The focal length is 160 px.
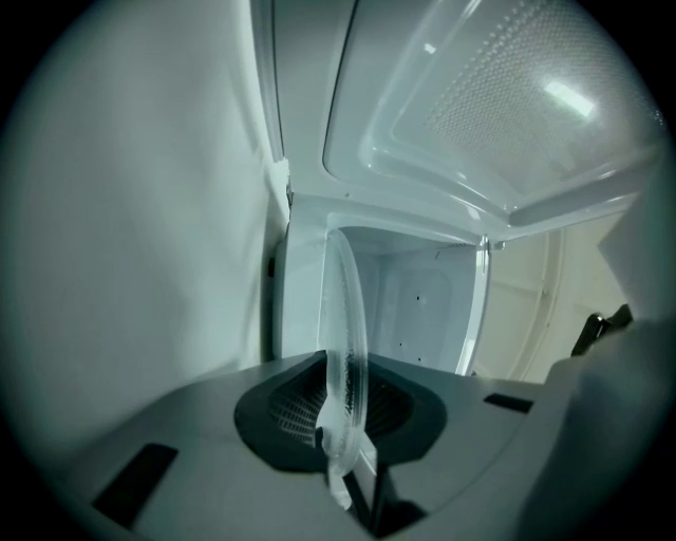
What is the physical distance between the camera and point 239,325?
83 millimetres

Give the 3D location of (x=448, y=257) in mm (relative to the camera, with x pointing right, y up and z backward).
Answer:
(146, 18, -189)

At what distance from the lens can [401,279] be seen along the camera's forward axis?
1.046 feet

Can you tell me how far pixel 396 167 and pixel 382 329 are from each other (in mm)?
361

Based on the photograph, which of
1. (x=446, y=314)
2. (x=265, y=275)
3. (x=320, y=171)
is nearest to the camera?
(x=320, y=171)

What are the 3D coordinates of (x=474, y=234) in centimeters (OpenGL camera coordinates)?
(14.2, 3.8, -13.5)

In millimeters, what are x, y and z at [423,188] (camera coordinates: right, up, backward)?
(49, 49, -82)

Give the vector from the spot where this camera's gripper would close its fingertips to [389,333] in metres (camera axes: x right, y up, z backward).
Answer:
(0.109, -0.094, -0.239)

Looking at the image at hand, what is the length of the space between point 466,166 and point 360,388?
0.140 metres

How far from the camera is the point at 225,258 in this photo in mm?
66

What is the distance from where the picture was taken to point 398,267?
32.5 centimetres

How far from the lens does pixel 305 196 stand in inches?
3.95

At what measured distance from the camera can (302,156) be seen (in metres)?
0.065

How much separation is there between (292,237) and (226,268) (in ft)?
0.160

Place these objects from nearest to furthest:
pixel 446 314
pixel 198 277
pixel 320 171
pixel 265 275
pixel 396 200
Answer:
pixel 198 277, pixel 320 171, pixel 396 200, pixel 265 275, pixel 446 314

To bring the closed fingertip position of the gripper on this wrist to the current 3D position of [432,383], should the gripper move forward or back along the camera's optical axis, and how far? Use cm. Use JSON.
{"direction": "back", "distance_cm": 5.2}

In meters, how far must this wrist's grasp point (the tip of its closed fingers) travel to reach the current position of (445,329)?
0.158

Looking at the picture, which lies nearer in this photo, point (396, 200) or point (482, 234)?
point (396, 200)

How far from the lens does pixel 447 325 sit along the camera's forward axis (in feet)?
0.598

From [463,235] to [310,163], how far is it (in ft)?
0.506

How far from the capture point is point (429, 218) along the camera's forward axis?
4.62 inches

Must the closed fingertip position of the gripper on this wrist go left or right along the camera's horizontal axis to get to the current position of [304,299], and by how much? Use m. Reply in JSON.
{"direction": "left", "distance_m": 0.032}

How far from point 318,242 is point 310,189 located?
0.035 m

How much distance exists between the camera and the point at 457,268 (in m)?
0.173

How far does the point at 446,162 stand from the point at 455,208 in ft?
0.140

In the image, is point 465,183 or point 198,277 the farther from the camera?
point 465,183

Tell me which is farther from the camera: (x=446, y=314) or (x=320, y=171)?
(x=446, y=314)
